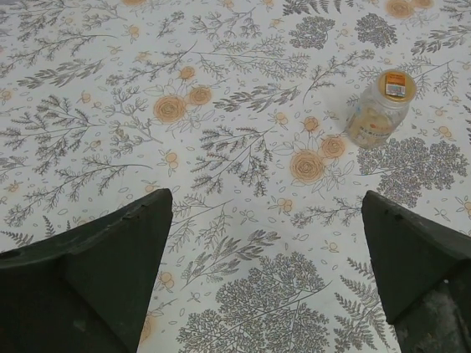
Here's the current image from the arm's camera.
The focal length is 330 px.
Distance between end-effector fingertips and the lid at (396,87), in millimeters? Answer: About 219 millimeters
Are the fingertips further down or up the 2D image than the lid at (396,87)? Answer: Down
